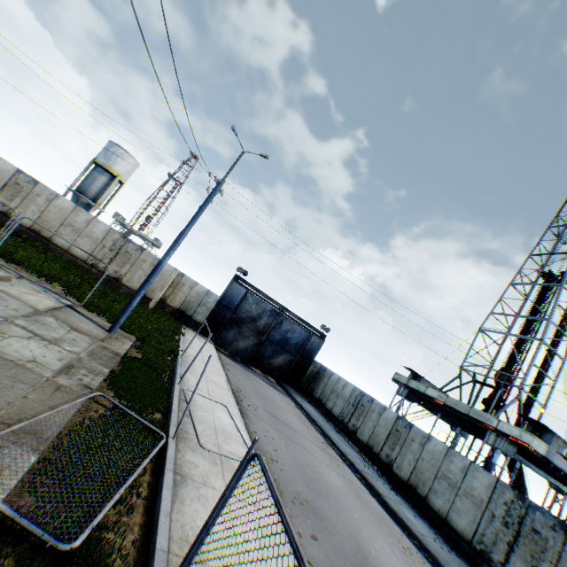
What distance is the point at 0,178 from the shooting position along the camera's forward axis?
17531mm

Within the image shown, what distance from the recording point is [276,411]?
54.0 ft

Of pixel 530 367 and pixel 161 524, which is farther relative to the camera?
pixel 530 367

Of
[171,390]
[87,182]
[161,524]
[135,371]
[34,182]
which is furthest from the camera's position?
[87,182]

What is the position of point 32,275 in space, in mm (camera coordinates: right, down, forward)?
(-11406, -342, 12875)

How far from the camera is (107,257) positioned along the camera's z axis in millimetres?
19469

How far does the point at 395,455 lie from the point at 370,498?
5.29 metres

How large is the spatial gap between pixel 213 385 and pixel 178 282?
13.3m

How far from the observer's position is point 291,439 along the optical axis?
1317cm

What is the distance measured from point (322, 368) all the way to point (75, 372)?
77.1 ft

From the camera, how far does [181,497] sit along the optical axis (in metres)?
5.36

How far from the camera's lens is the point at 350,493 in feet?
37.4

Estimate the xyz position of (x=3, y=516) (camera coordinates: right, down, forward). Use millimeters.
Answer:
(-3485, 2890, 3523)

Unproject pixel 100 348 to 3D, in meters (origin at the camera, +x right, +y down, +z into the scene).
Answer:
(-6.11, 2.17, 9.46)

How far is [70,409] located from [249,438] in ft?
19.5

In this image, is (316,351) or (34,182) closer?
(34,182)

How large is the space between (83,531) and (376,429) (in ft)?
60.7

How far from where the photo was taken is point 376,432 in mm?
18641

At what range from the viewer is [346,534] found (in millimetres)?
8172

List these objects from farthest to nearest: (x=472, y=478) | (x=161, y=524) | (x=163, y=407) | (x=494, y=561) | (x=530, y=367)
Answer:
(x=530, y=367) → (x=472, y=478) → (x=494, y=561) → (x=163, y=407) → (x=161, y=524)

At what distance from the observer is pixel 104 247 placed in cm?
1939

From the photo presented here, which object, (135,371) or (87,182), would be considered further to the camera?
(87,182)

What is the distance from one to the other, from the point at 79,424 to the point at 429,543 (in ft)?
42.6
